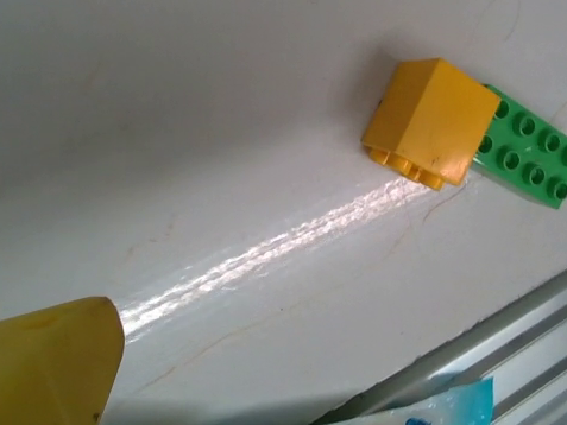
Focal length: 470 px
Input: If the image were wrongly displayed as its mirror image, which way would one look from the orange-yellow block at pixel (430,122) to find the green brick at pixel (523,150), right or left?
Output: left
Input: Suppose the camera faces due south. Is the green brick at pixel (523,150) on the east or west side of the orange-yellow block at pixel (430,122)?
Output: west
